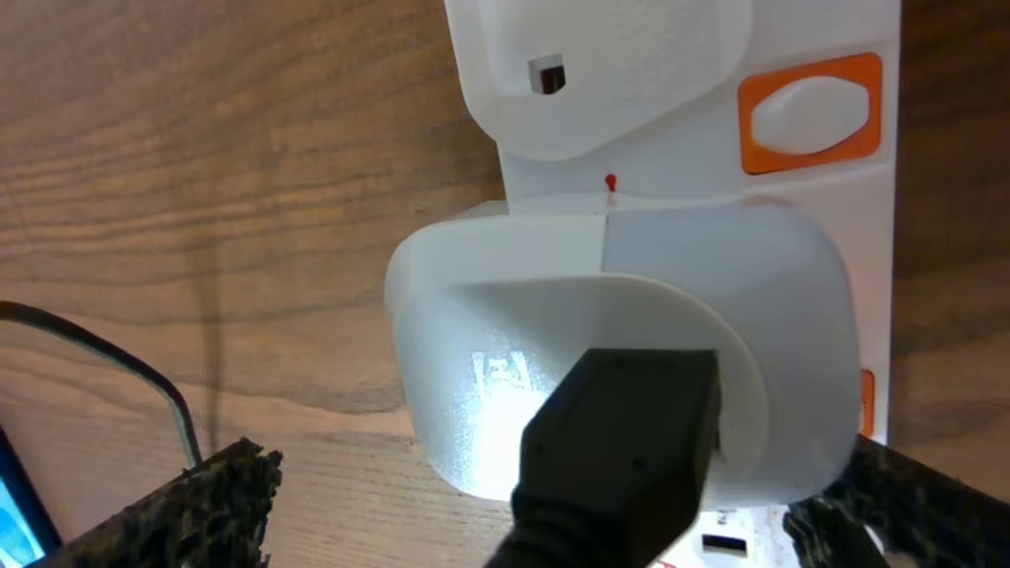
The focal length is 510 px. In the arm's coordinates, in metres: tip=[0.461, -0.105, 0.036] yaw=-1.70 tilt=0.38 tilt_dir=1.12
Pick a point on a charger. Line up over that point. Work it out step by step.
Charger: pixel (505, 317)
Spot straight below the gripper: (499, 469)
Error right in the picture ≈ 0.006 m
Error up in the picture ≈ 0.037 m
Picture right, in the arm's axes = (cos(yaw), sin(yaw)) = (cos(-1.70), sin(-1.70)) = (-0.129, -0.992)
Picture up, in the arm's axes = (-sin(yaw), cos(yaw)) = (0.992, -0.129)
Move = error right × picture right + error up × picture up = 0.006 × (-0.129, -0.992) + 0.037 × (0.992, -0.129) = (0.036, -0.011) m
Goal = tip + move = (0.461, -0.105) + (0.036, -0.011) = (0.497, -0.116) m
Length of the move = √(0.036² + (-0.011)²) = 0.038 m
Lined up already (within 0.02 m)? 0.038 ≥ 0.02, so no
